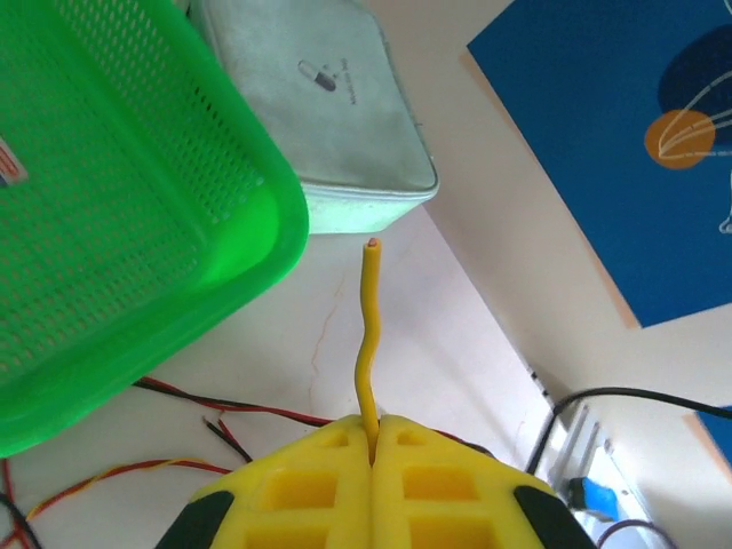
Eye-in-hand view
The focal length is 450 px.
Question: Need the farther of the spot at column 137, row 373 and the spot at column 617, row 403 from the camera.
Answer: The spot at column 617, row 403

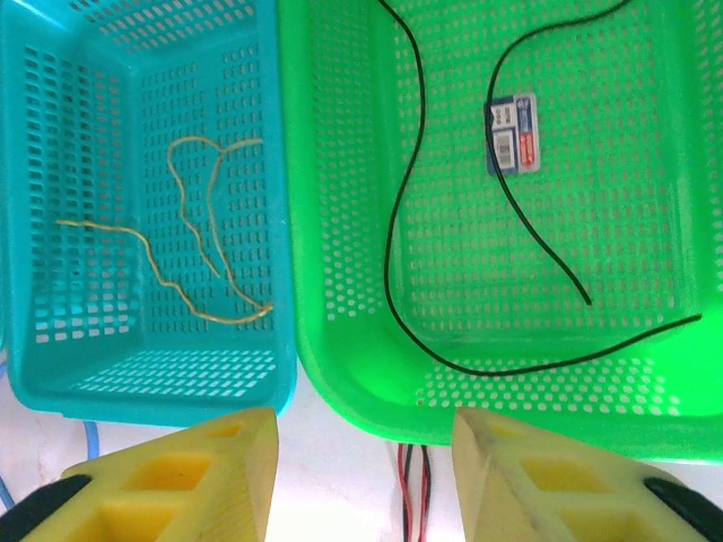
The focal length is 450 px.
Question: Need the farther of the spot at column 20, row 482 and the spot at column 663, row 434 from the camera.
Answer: The spot at column 20, row 482

